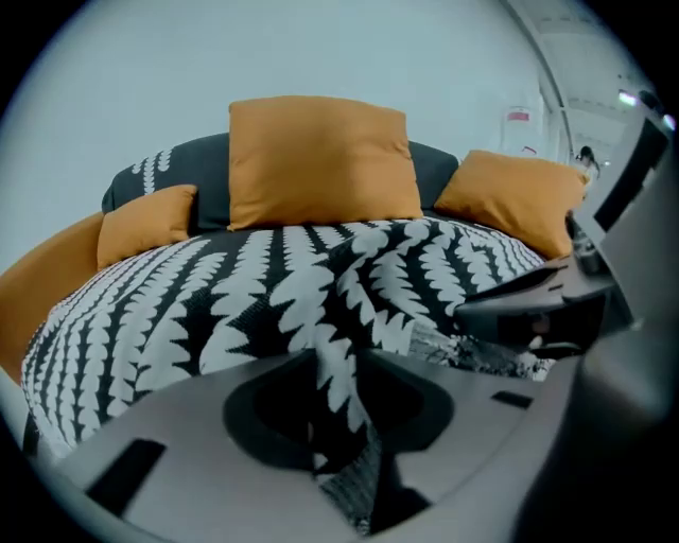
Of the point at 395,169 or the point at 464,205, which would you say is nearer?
the point at 395,169

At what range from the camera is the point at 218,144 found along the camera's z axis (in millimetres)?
323

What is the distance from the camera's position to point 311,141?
0.287 m

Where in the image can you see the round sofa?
(202, 175)

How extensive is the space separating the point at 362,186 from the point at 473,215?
1.396 feet

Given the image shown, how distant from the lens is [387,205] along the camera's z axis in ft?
1.225

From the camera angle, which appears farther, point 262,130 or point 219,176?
point 219,176

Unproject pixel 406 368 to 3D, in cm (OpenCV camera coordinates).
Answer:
(3.0, 4.5, 6.3)

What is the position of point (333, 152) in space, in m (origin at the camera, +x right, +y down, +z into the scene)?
(-0.015, -0.261, 0.303)

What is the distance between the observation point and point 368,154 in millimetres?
321

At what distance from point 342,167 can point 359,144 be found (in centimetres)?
6.8

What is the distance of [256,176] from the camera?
308 millimetres

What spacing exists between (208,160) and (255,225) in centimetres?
29.0

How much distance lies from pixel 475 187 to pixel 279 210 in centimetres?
67.8

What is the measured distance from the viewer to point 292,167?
0.307m

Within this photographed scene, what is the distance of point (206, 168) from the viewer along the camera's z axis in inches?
13.48

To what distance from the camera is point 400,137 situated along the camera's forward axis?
1.101 feet
